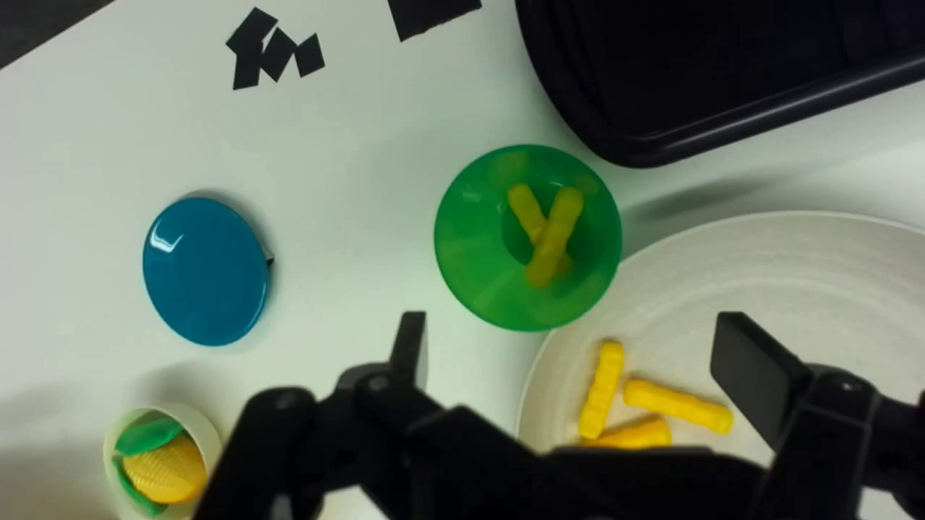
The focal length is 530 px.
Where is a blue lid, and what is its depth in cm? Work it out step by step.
Pixel: (207, 271)
Opposite edges: (154, 220), (256, 322)
Apparent size = √((256 − 154)² + (322 − 220)²) = 144 px
Real size ≈ 9.8 cm
Distance from the camera = focal length × real size ÷ apparent size = 530 × 9.8 ÷ 144 = 36.1 cm
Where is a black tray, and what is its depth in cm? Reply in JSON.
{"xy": [635, 137], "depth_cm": 24.8}
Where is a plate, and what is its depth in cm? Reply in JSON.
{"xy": [795, 253], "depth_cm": 25.5}
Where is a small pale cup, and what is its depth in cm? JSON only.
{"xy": [207, 425], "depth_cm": 35.2}
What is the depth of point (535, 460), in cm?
8.6
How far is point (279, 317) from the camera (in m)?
0.345
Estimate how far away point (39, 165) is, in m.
0.379
